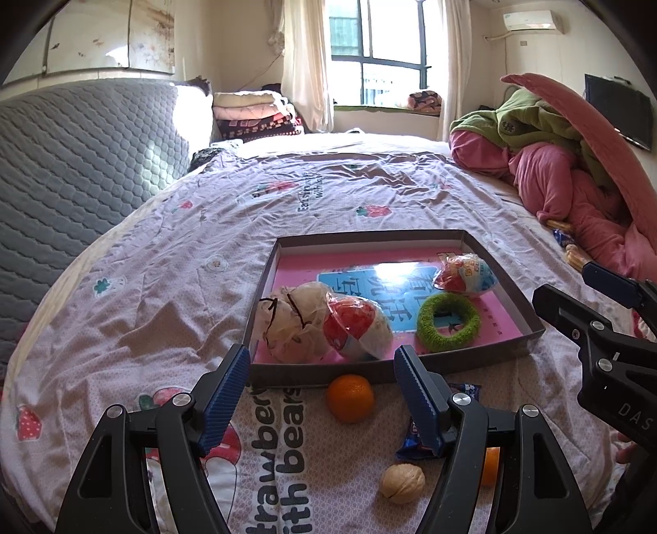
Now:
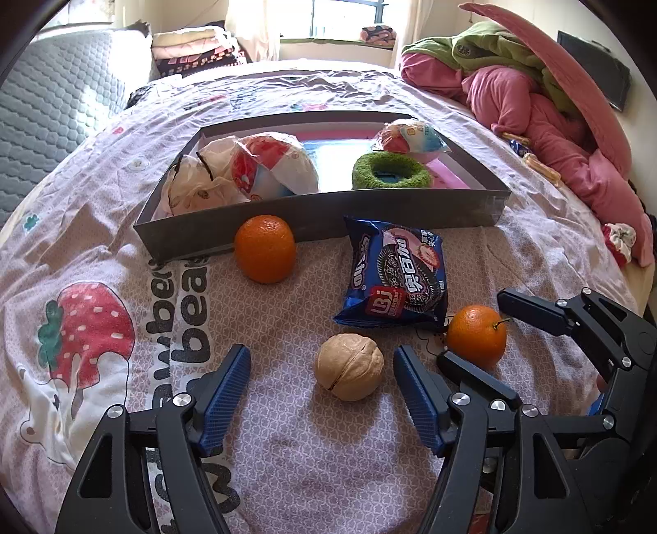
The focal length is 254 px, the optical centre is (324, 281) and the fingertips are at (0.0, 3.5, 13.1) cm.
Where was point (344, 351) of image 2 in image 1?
[401, 478]
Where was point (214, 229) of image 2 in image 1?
[307, 374]
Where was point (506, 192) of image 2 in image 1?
[540, 332]
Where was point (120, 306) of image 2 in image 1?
[228, 425]
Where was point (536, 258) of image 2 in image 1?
[557, 386]
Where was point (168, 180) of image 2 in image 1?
[262, 317]
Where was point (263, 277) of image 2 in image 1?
[348, 420]
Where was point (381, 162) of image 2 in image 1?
[441, 304]
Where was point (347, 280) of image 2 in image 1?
[407, 422]
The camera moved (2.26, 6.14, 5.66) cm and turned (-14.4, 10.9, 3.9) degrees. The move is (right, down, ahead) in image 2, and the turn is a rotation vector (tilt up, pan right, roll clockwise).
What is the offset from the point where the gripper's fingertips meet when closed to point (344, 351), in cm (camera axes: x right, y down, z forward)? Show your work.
Match in image 1: (401, 478)
Lens distortion: too large to triangulate
Estimated depth ≈ 10.4 cm
Right of the camera = (x - centre x) × depth / focal length = (344 - 324) × 10.4 / 254 = 0.8 cm
Down from the camera = (y - centre y) × depth / focal length = (351 - 281) × 10.4 / 254 = 2.9 cm
Offset = (right, down, depth) - fingertips = (0.8, 2.9, 10.4) - (0.0, 3.5, 13.1) = (0.8, -0.6, -2.7) cm
Between the fingers? maybe
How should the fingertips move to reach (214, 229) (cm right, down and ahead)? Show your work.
Match in image 1: (307, 374)
Lens distortion: too large to triangulate
Estimated depth ≈ 14.7 cm
Right of the camera ≈ -7.0 cm
Down from the camera ≈ -3.3 cm
Offset = (right, down, depth) - fingertips = (-7.0, -3.3, 14.7) - (0.0, 3.5, 13.1) = (-7.0, -6.8, 1.6) cm
Between the fingers? no
